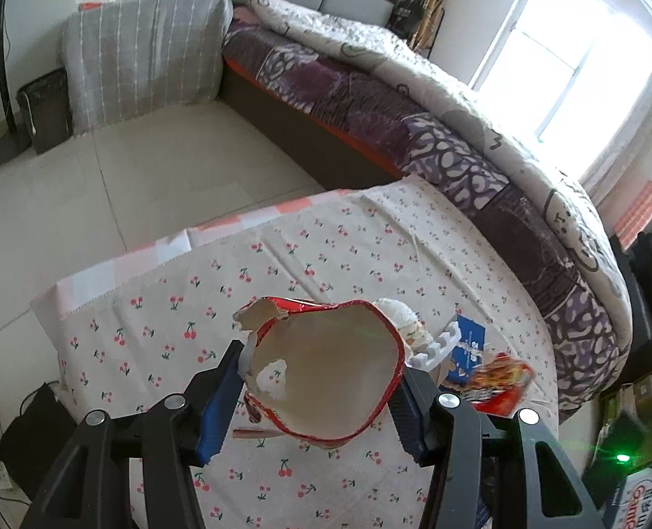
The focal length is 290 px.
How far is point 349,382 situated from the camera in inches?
3.59

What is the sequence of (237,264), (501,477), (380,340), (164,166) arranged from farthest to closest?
(164,166) > (237,264) > (380,340) > (501,477)

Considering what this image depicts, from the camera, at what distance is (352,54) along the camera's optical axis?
2.288 ft

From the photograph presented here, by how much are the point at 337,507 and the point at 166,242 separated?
32.9cm

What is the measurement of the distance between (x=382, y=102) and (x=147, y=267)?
62.2 centimetres

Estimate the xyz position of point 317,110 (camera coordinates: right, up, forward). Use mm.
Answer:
(-19, 422, 702)

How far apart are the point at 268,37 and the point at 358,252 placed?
0.94 metres

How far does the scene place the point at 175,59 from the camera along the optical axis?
2.522 feet

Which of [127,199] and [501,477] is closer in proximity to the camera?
[501,477]

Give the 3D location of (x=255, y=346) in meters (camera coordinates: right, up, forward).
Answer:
(-0.025, -0.029, 0.097)

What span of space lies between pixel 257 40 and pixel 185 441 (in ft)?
3.74

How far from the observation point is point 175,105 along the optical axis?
0.94m

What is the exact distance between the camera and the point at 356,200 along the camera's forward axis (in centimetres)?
43.1

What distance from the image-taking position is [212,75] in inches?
36.68

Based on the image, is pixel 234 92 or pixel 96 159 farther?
pixel 234 92

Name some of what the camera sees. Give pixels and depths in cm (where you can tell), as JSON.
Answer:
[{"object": "purple patterned quilt", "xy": [434, 122], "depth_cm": 60.0}, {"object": "grey cushion", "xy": [146, 57], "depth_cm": 67.7}, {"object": "torn red carton", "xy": [327, 372], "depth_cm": 9.4}, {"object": "cherry-print table", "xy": [188, 312], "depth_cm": 25.4}, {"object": "dark bin", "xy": [46, 108]}]

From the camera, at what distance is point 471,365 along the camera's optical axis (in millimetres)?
301

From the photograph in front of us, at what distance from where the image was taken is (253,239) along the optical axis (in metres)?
0.33
